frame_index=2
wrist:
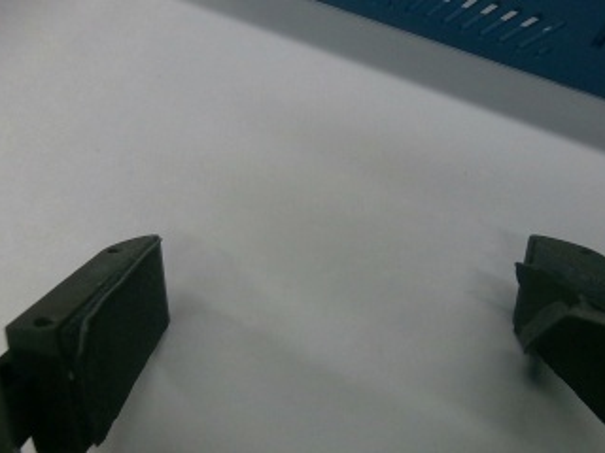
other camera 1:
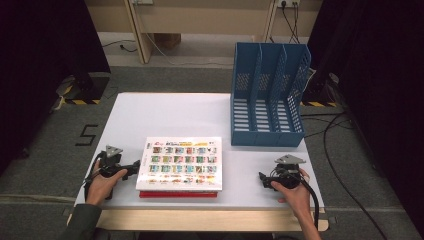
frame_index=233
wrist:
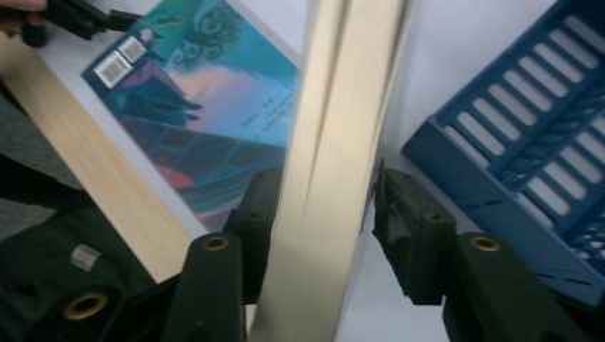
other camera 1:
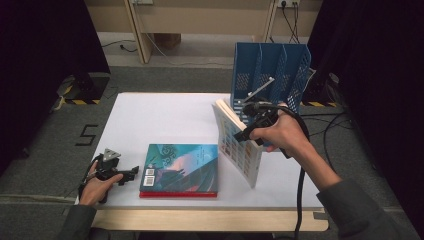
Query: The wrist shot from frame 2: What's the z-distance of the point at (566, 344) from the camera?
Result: 7.6 centimeters
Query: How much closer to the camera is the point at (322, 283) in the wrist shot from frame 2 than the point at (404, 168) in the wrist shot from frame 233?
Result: 21.7 centimeters
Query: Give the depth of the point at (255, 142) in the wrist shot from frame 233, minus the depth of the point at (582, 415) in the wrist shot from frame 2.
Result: 21.3 centimeters
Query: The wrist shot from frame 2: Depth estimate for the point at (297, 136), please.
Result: 12.8 centimeters
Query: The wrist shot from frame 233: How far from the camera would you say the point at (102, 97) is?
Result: 32.3 centimeters
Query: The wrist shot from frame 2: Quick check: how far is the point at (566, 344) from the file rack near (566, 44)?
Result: 9.7 centimeters
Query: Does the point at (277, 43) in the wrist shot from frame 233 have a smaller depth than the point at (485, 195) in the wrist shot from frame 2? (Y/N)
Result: N
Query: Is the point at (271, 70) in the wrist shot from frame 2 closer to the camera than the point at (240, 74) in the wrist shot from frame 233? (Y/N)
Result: Y
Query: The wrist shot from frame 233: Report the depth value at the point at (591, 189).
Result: 30.3 centimeters
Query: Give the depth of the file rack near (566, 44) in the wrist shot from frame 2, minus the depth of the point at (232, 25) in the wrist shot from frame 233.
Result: -19.7 centimeters
